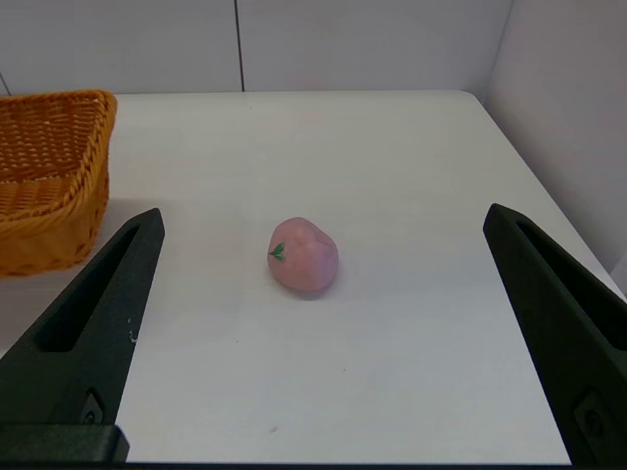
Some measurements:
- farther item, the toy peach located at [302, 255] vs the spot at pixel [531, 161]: The spot at pixel [531, 161]
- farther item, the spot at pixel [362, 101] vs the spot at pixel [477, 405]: The spot at pixel [362, 101]
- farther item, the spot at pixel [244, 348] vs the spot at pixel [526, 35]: The spot at pixel [526, 35]
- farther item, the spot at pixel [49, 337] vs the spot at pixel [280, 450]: The spot at pixel [280, 450]
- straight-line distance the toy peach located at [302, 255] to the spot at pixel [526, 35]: 46.9 cm
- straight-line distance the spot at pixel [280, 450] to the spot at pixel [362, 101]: 51.7 cm
